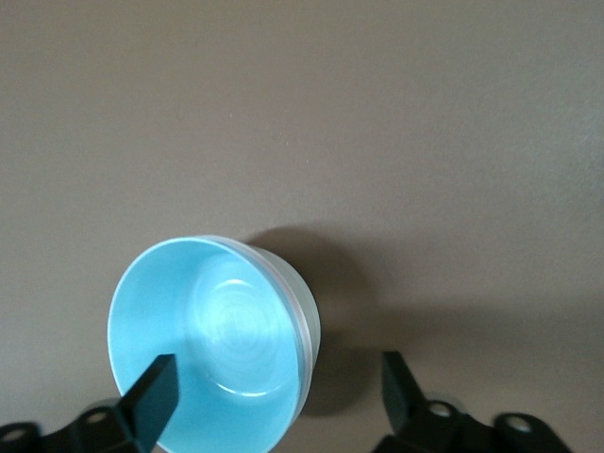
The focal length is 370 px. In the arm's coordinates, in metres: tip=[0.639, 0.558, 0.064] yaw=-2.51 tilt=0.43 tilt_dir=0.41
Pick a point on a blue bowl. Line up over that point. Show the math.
Blue bowl: pixel (212, 301)
Where the gripper would land: (314, 333)
Gap right in the image: about -0.065 m
Gap up in the image: about 0.014 m
Image right, in the arm's axes = (cos(yaw), sin(yaw)) = (cos(-2.51), sin(-2.51)) = (-0.807, -0.590)
Image up, in the arm's axes = (-sin(yaw), cos(yaw)) = (0.590, -0.807)
Move = gap right * image right + gap up * image up = -0.065 * (-0.807, -0.590) + 0.014 * (0.590, -0.807) = (0.061, 0.027) m
Target = tip + move = (0.639, 0.558) + (0.061, 0.027) = (0.700, 0.585) m
Distance to move = sqrt(0.061^2 + 0.027^2) = 0.067 m
Lined up before the move (within 0.02 m)? 0.067 >= 0.02, so no
